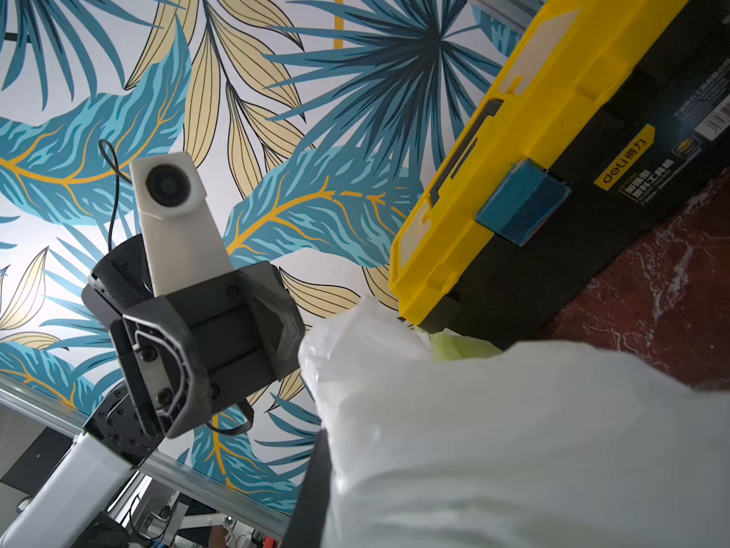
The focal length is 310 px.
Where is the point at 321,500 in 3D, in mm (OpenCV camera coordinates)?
(-10, 45, 66)

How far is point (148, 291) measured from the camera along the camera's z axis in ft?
0.71

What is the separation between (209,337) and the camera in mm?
169

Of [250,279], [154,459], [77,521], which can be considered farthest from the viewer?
[154,459]

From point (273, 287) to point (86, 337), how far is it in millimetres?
668

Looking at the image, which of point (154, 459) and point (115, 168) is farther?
point (154, 459)

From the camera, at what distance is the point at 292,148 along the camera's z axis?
527 millimetres

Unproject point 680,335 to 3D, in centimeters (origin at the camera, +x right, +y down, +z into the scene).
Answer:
(25.1, 4.6, 27.6)

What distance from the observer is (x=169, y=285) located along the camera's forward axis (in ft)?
0.55

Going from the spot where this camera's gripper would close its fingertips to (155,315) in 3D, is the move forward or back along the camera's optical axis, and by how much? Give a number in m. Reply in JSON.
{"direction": "forward", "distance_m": 0.036}

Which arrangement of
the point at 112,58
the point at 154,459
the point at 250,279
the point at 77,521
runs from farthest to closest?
the point at 154,459 > the point at 112,58 > the point at 77,521 > the point at 250,279

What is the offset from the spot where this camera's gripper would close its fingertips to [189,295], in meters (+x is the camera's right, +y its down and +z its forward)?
(-0.090, -0.038, 0.068)

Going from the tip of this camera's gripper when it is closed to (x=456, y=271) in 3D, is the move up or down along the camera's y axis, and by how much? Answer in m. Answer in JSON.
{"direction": "up", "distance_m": 0.052}

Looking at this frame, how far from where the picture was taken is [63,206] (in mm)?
508

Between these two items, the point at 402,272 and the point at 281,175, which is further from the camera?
the point at 281,175

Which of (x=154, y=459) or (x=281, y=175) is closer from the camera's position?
(x=281, y=175)

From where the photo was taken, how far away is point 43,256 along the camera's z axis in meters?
0.53

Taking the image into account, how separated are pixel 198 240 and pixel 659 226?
417 millimetres

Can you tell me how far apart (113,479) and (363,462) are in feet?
1.00

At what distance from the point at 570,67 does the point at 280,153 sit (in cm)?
41.1

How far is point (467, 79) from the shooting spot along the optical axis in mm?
535

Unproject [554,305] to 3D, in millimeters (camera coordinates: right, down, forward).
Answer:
(217, 34, 384)

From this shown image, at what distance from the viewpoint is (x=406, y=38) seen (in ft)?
1.68

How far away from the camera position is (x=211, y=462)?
25.83 inches

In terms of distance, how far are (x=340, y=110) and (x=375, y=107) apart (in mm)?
61

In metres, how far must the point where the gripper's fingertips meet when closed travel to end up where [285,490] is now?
0.74

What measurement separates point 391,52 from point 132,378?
1.835ft
